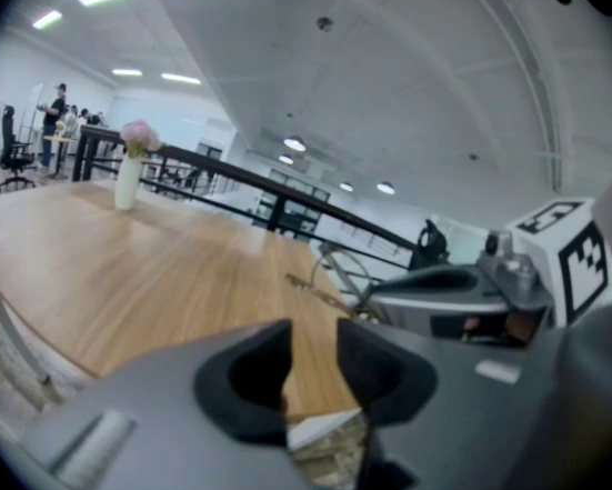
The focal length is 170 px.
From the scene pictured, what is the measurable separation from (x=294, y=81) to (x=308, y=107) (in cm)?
80.2

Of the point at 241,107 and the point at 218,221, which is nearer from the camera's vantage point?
the point at 218,221

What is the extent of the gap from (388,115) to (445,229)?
4.312m

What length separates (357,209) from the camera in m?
7.189

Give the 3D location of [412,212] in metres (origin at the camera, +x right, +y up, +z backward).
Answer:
(3.873, 1.148, -5.374)

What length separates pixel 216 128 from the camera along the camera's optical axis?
3980 millimetres

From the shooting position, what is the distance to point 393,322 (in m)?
0.113

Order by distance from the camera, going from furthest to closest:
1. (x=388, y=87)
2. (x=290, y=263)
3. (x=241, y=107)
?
(x=241, y=107) → (x=388, y=87) → (x=290, y=263)

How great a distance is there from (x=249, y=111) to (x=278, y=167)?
310.7 cm

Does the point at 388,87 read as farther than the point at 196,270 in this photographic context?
Yes

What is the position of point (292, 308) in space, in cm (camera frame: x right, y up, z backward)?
(-3.0, -14.1, -36.0)

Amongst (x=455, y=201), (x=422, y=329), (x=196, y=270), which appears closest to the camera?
(x=422, y=329)

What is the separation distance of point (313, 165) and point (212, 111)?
148.41 inches

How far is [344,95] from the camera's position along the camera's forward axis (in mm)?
2669

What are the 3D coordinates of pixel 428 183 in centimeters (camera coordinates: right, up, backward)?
(404.6, 200.0, -457.2)

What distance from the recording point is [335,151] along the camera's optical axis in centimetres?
508.1

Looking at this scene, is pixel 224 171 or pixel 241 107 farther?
pixel 241 107

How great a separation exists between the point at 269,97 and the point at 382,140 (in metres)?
3.107

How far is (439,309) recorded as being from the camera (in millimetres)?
87

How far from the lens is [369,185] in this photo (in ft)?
20.685

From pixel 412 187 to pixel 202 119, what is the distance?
7055mm

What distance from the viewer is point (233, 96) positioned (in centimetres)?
227.6

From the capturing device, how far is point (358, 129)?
11.946ft
